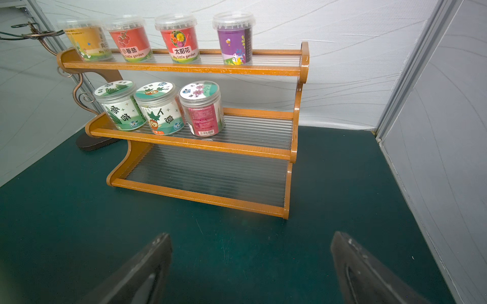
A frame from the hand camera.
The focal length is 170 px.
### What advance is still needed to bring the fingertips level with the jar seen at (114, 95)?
0.308 meters

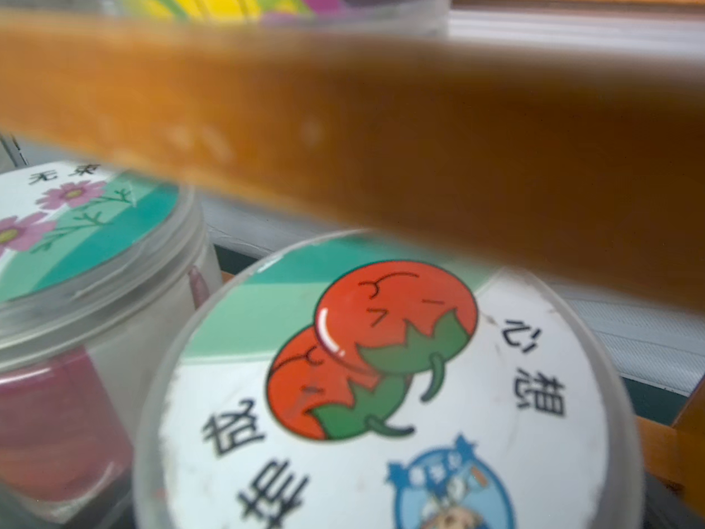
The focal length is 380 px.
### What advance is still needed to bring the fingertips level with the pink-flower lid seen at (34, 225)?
0.031 meters

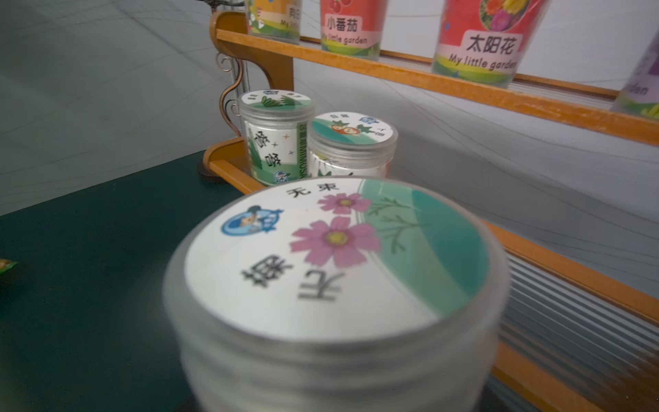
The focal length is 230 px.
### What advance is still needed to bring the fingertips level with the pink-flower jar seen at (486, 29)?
0.102 meters

